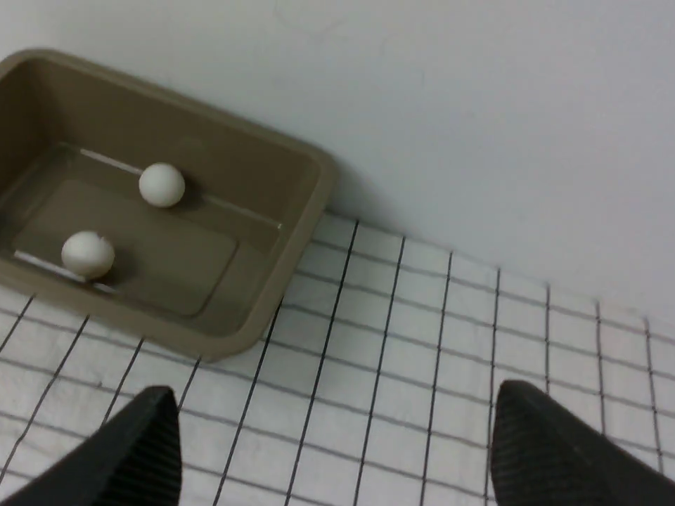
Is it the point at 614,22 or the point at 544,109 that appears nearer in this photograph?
the point at 614,22

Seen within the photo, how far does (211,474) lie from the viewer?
45.5 centimetres

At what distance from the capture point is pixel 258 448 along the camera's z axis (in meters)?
0.473

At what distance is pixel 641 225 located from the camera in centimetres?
54.3

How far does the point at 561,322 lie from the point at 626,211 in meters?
0.124

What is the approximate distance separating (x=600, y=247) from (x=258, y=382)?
0.322 metres

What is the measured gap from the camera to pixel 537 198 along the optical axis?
0.551 metres

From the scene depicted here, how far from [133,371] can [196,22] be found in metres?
0.280

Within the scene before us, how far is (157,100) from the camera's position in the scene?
0.553 meters

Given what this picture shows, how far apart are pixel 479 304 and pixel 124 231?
33.3 cm

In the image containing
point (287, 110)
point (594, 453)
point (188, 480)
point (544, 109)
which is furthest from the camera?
point (287, 110)

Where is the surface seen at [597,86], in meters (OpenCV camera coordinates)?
(0.181, -0.117, 0.456)

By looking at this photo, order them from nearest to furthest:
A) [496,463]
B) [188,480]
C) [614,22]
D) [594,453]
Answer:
[594,453], [496,463], [614,22], [188,480]

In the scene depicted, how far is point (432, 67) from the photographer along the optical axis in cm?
48.0

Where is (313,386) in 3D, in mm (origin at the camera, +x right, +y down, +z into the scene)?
(-19, 109, 514)

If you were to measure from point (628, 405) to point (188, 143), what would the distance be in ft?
1.483

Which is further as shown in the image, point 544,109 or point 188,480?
point 544,109

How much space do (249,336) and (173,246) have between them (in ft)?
0.588

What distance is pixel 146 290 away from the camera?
538 millimetres

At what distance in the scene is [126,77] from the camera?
0.563 m

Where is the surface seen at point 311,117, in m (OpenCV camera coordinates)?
(-0.022, -0.117, 0.550)

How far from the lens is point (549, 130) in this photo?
1.622ft

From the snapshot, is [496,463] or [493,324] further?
[493,324]
